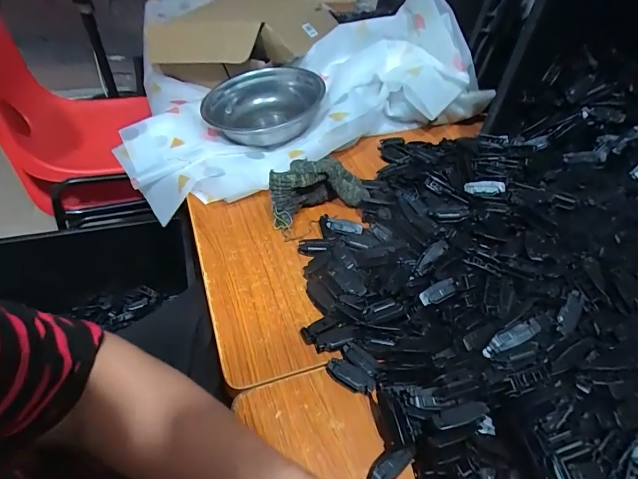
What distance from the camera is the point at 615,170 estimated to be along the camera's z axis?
1.650ft

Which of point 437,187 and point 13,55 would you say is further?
point 13,55

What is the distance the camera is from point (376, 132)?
2.263ft

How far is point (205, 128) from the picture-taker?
0.625 m

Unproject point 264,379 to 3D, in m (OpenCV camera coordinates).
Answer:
(-0.054, 0.138, 0.381)

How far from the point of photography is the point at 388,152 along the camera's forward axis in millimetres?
662

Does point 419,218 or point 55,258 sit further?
point 55,258

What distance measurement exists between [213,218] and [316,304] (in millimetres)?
193

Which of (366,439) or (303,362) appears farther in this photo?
(303,362)

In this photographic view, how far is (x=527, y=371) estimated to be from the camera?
34.0 cm

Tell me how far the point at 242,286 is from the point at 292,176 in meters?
0.150

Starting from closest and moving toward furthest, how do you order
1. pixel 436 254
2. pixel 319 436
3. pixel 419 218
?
pixel 319 436 < pixel 436 254 < pixel 419 218

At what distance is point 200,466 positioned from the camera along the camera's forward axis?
26.2cm

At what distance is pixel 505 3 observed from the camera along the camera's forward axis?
2.041 ft

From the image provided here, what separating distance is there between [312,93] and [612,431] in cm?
56.2

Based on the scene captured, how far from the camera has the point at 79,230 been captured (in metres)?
0.884

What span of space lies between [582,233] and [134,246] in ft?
2.872

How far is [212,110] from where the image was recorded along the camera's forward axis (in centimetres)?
62.7

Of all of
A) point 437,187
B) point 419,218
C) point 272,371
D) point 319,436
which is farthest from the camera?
point 437,187

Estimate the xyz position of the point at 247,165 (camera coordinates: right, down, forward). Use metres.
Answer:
(-0.108, -0.112, 0.586)

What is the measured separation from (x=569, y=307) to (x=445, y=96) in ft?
1.287

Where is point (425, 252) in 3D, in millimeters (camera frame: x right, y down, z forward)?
(122, 14, 442)

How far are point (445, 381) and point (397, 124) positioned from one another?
0.521 m
